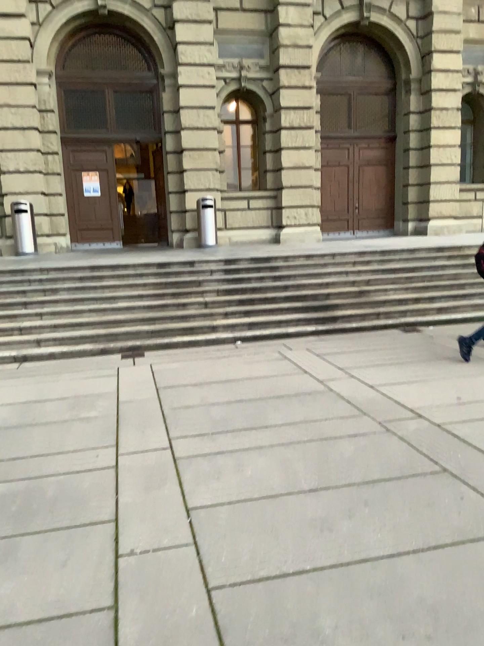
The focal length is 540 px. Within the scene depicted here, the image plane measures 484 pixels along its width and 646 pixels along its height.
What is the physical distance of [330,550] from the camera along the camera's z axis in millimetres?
2605

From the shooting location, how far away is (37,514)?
120 inches

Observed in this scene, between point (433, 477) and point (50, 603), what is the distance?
2.26 metres

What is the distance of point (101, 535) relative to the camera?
2812mm

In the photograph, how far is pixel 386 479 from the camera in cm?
330

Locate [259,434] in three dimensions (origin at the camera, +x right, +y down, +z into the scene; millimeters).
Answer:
(144, 906, 4109)

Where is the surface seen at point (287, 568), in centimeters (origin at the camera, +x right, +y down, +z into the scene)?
(22, 117, 248)

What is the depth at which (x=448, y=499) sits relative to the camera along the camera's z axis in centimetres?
304

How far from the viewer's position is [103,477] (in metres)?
3.49

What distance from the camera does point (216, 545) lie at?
2682 mm

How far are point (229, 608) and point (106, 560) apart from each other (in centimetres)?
71

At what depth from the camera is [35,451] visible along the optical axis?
3971 millimetres

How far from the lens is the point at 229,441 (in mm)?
3984

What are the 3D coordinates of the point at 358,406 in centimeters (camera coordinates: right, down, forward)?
(102, 78, 464)

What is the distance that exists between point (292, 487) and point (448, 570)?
105 cm
